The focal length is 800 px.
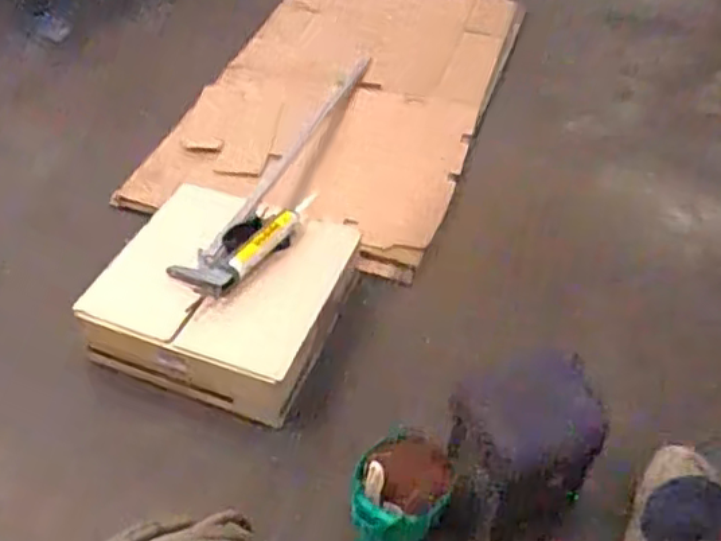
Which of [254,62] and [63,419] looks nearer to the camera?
[63,419]

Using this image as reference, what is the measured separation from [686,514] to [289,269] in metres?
0.877

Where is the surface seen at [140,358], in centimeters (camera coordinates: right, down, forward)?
(-47.2, 18.8, 169.8)

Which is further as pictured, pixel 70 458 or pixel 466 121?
pixel 466 121

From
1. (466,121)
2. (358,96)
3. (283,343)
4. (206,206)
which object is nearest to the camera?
(283,343)

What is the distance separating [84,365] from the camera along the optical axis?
176.7cm

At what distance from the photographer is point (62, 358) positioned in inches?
69.76

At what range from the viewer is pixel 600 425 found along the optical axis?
4.972 feet

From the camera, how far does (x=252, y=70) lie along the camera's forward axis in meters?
2.609

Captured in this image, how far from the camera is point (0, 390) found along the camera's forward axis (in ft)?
5.798

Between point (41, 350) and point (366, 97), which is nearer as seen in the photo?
point (41, 350)

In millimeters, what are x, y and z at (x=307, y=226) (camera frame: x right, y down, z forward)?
(-122, -100, 1805)

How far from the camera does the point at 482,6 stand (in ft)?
8.251

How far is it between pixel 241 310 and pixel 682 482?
891mm

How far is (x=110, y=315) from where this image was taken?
1685 millimetres

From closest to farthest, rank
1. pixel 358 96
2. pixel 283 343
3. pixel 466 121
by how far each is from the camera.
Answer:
pixel 283 343 < pixel 466 121 < pixel 358 96

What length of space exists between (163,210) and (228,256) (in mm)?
253

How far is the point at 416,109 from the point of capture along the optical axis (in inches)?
92.10

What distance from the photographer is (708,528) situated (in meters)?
1.445

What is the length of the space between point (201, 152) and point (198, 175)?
9.8 cm

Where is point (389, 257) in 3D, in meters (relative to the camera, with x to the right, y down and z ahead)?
(0.071, -0.034, 2.034)

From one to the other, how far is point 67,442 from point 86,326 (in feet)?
0.881

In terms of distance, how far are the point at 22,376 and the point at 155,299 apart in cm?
36.7
